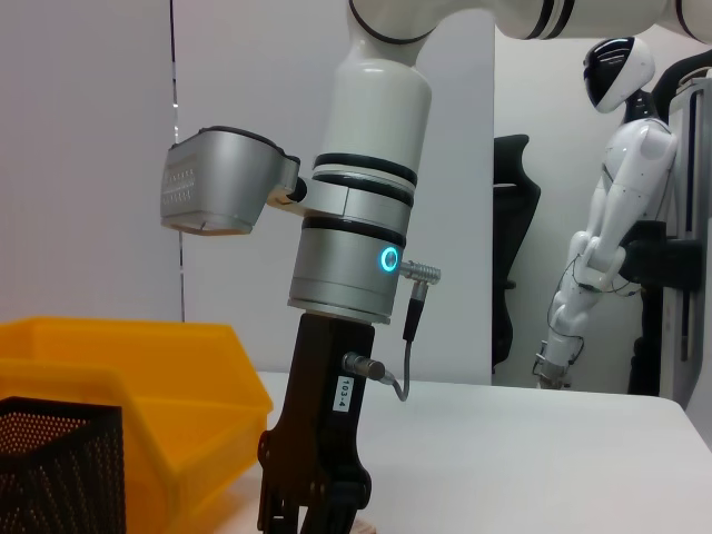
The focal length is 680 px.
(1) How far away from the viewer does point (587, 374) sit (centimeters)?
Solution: ~225.8 cm.
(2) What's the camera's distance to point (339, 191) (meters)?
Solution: ~0.374 m.
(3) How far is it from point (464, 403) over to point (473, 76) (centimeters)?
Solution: ~36.5 cm.
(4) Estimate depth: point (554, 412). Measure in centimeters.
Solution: ~68.1 cm.
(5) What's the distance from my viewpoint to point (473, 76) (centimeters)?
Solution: ~77.2 cm.
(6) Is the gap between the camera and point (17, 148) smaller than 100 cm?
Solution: Yep.
